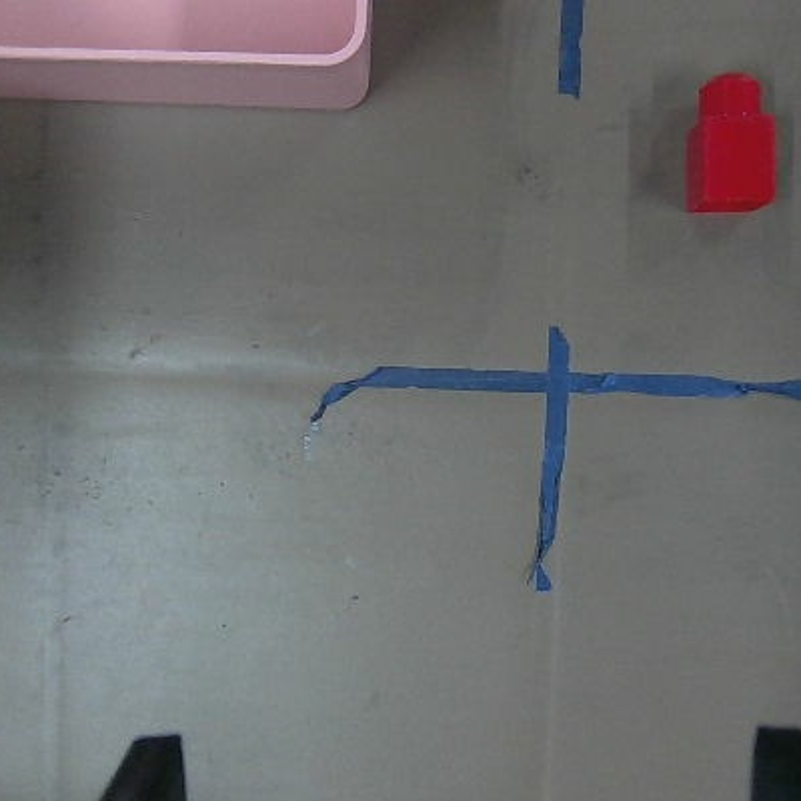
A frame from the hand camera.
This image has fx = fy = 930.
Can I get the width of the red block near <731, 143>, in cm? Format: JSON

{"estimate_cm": 3.7}

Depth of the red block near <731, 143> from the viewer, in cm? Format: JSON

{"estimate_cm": 40.2}

